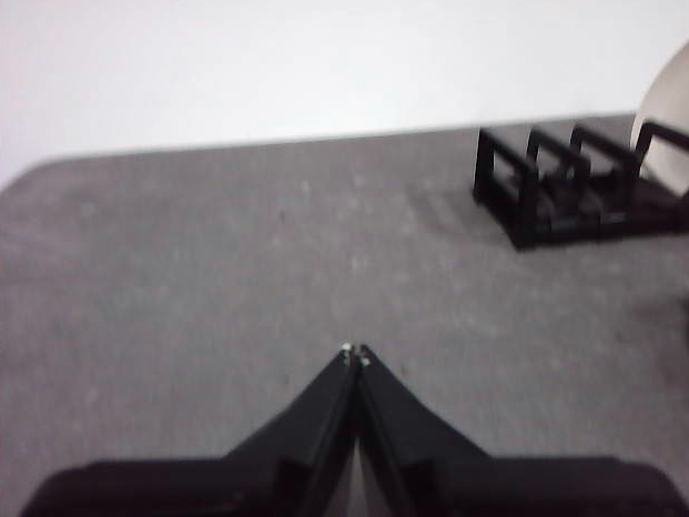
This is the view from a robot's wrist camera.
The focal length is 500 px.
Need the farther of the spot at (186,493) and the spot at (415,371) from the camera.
spot at (415,371)
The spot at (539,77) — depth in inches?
30.5
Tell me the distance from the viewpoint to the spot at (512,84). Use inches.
30.4
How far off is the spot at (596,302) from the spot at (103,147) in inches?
26.3
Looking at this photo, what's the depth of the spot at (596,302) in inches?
14.6
